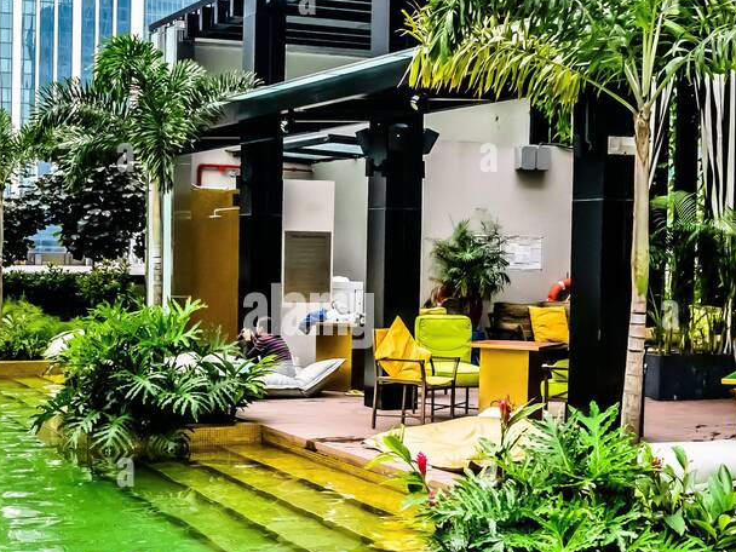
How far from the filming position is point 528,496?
5392 mm

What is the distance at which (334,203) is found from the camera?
20788 mm

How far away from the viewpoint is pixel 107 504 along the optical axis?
917 cm

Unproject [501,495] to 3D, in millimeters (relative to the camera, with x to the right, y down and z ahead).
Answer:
(572, 940, 5395)

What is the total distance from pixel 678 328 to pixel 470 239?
17.4 feet

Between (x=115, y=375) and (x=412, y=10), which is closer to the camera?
(x=115, y=375)

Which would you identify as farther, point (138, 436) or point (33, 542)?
point (138, 436)

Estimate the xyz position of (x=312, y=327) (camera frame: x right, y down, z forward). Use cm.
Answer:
(-73, 68, 1676)

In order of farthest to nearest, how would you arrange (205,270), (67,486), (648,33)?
1. (205,270)
2. (67,486)
3. (648,33)

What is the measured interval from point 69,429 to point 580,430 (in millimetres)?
6335

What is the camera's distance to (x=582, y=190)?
9281mm

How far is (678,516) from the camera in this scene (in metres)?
5.17

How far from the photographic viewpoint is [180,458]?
36.9ft

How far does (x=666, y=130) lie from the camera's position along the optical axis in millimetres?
15654

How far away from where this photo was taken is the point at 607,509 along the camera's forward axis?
17.3 feet

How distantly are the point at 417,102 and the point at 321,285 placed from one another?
7202 millimetres

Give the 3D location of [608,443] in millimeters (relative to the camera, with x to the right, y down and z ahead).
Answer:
(1095, 767, 5797)

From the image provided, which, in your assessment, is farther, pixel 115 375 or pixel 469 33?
pixel 115 375

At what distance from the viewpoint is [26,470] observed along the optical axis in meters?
10.6

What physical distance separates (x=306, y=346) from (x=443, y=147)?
4.00m

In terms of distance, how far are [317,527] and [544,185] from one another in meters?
12.6

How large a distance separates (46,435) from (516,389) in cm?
472

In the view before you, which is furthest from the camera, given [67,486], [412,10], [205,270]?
[205,270]
